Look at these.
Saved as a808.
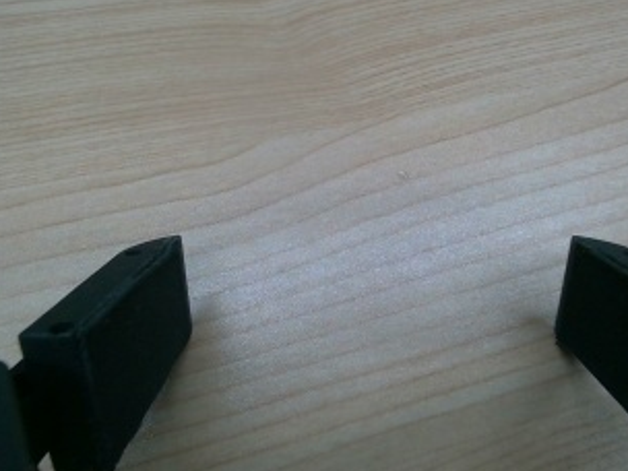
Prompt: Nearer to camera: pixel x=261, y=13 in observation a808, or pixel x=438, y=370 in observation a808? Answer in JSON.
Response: {"estimate": "pixel x=438, y=370 in observation a808"}

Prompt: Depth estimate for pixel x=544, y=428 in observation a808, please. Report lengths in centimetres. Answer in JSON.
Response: {"estimate_cm": 9.0}

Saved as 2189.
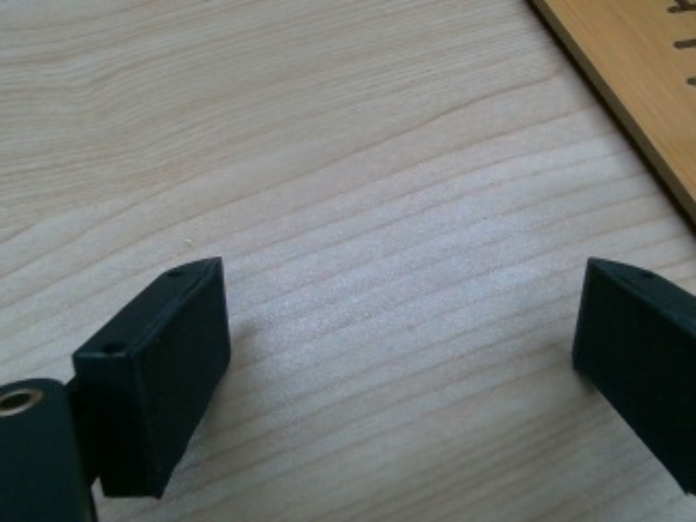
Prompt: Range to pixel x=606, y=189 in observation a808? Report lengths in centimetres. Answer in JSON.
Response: {"estimate_cm": 11.6}

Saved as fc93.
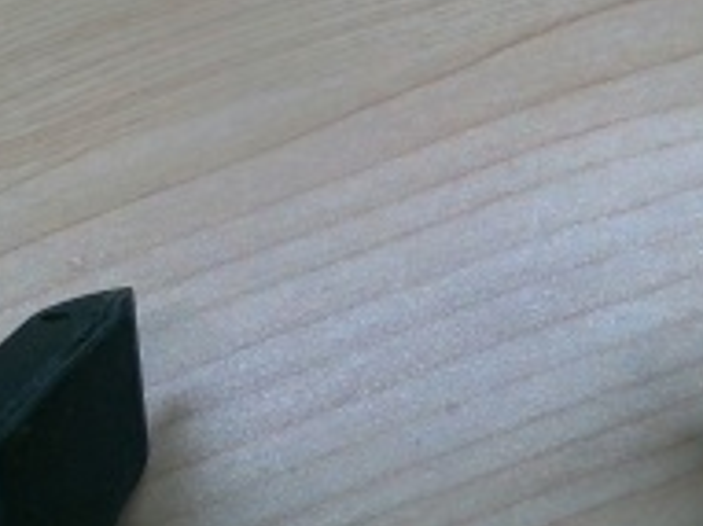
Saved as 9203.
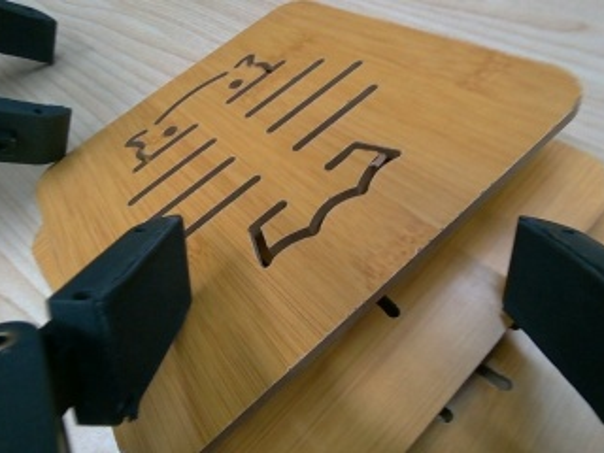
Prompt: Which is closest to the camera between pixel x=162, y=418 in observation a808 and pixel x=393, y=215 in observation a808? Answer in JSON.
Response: {"estimate": "pixel x=162, y=418 in observation a808"}

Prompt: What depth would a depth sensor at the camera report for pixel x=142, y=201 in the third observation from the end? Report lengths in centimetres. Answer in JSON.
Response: {"estimate_cm": 12.3}

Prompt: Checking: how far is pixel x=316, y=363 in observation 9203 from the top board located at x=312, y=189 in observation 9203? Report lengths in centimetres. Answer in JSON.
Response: {"estimate_cm": 4.4}

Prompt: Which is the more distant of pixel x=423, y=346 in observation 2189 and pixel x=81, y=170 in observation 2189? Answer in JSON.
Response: {"estimate": "pixel x=81, y=170 in observation 2189"}

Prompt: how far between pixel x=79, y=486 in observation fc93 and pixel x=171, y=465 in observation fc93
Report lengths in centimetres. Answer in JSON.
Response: {"estimate_cm": 3.0}

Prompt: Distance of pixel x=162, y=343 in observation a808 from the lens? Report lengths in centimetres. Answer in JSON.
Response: {"estimate_cm": 7.9}

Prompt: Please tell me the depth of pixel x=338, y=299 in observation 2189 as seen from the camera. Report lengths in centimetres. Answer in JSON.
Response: {"estimate_cm": 11.0}

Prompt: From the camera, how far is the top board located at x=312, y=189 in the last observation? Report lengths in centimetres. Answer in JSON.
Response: {"estimate_cm": 10.7}

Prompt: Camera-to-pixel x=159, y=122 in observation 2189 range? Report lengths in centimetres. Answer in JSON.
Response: {"estimate_cm": 13.6}

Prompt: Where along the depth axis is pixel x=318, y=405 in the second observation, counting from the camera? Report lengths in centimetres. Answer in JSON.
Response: {"estimate_cm": 9.8}

